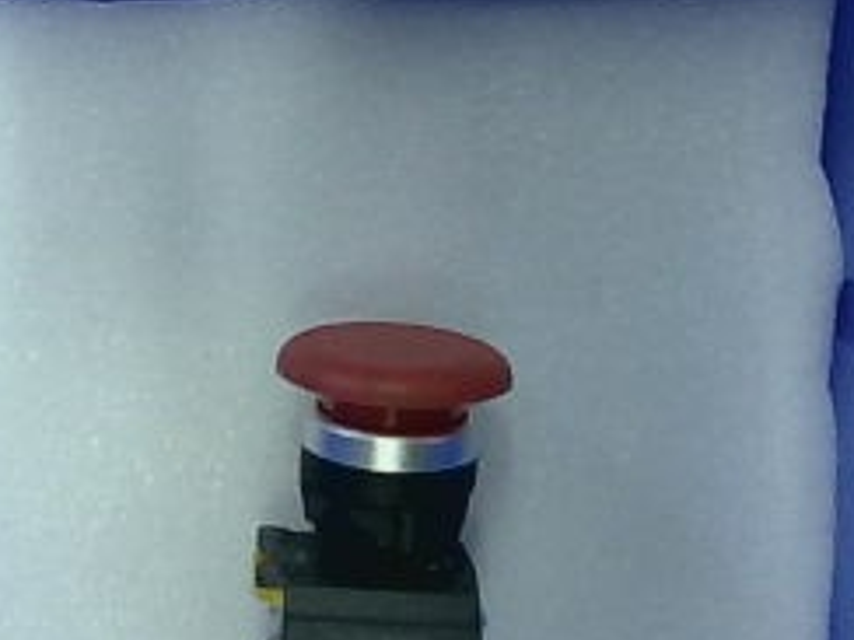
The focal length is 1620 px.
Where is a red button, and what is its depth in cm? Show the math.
Pixel: (383, 375)
Edge pixels: (288, 379), (509, 379)
Size in the image = 509 - 288 = 221 px
Real size: about 3.5 cm
Depth = focal length * real size / size in the image = 1620 * 3.5 / 221 = 25.7 cm
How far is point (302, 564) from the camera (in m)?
0.268
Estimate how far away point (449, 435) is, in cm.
25.8
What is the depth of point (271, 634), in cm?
29.0
